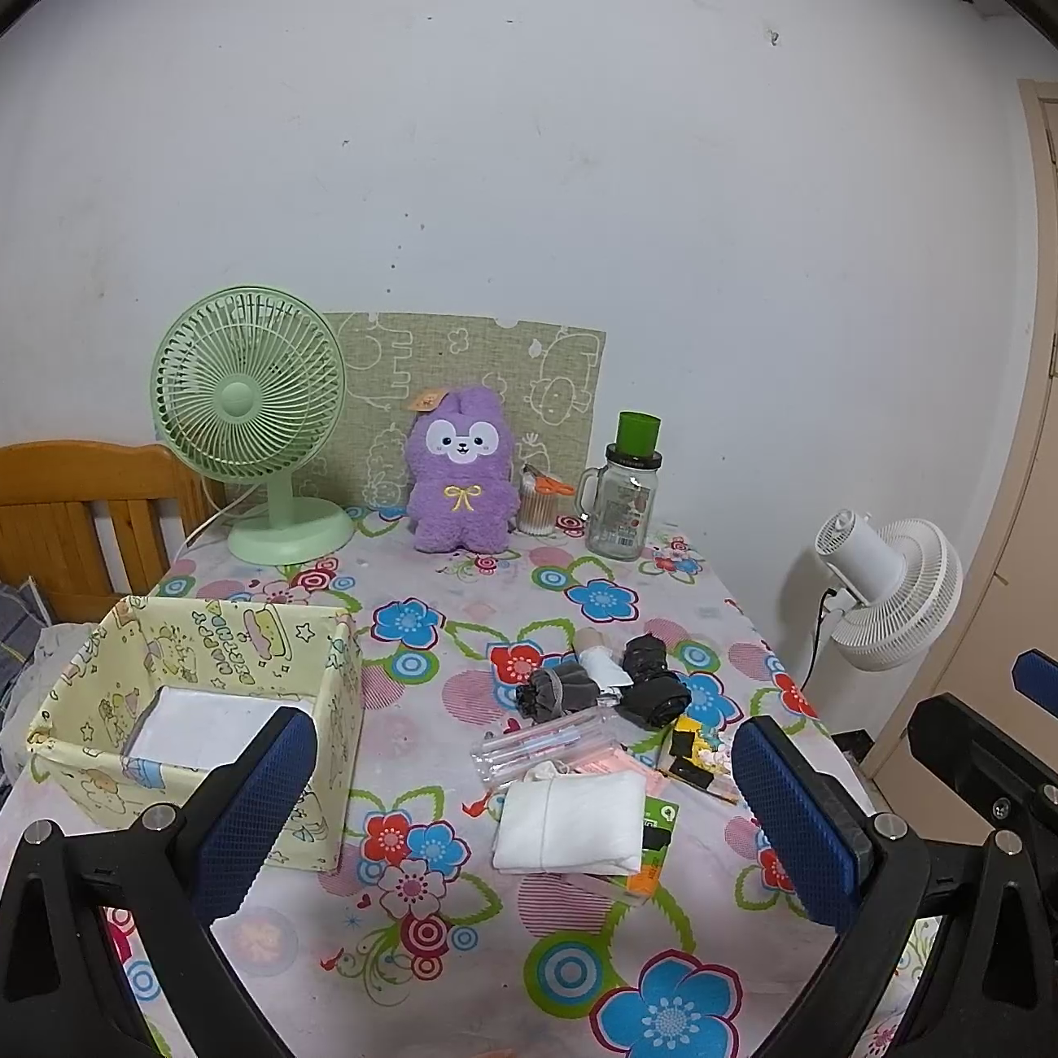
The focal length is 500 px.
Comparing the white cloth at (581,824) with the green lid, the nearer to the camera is the white cloth.
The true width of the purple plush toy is 12.1 cm.
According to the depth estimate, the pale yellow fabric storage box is 32.3 cm from the camera.
